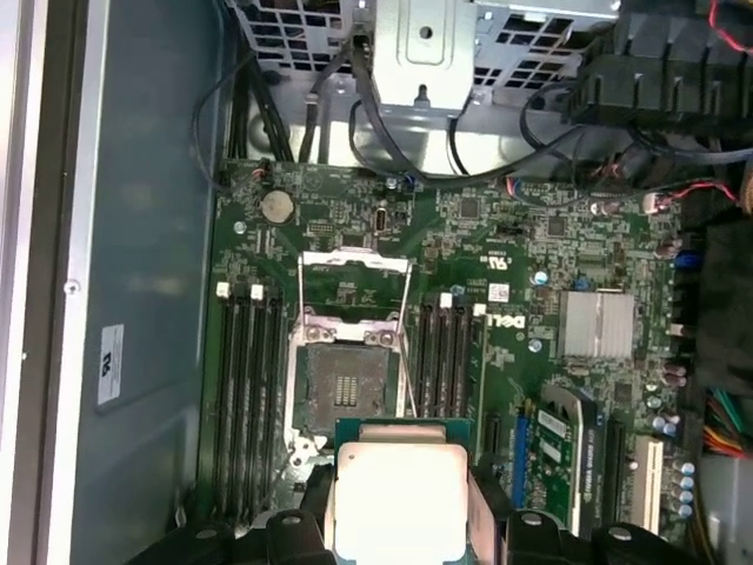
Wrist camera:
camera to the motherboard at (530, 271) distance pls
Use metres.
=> 0.305 metres
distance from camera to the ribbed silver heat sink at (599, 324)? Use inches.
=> 11.7 inches
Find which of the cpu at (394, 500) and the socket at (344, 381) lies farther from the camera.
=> the socket
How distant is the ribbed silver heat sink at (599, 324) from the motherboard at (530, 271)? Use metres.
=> 0.055 metres
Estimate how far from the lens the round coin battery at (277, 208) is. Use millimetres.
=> 294 millimetres
